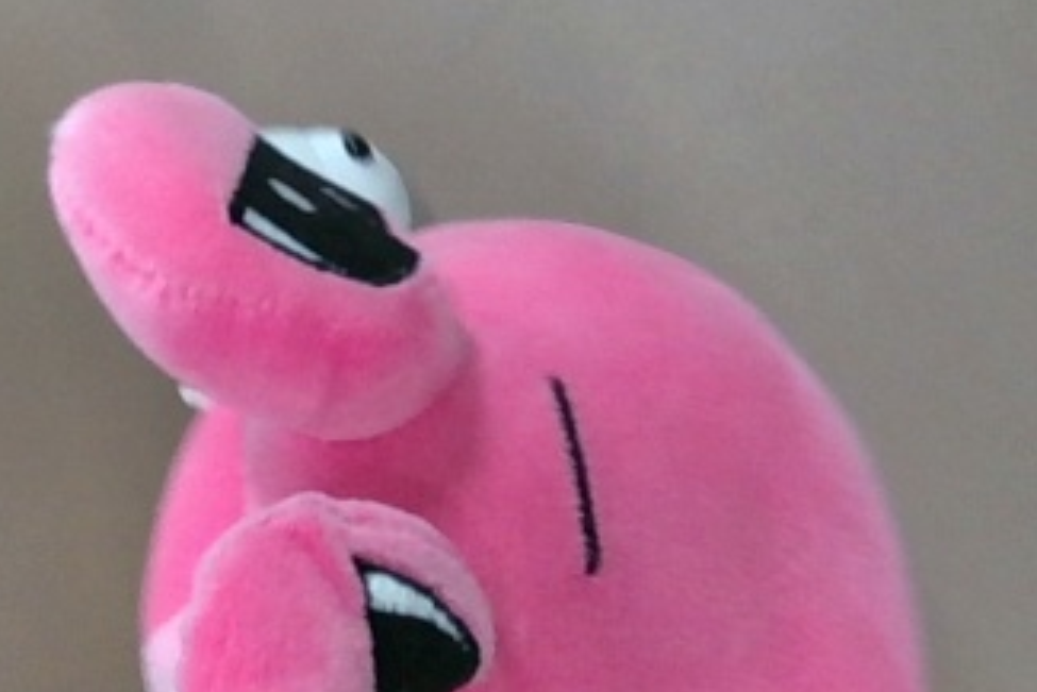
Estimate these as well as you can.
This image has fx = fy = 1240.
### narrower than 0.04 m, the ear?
yes

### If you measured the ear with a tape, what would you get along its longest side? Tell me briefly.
Roughly 0.050 m at its longest.

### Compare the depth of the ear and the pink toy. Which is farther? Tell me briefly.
It would be the pink toy.

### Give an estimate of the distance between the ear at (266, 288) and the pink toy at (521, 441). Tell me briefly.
Close to 0.044 m.

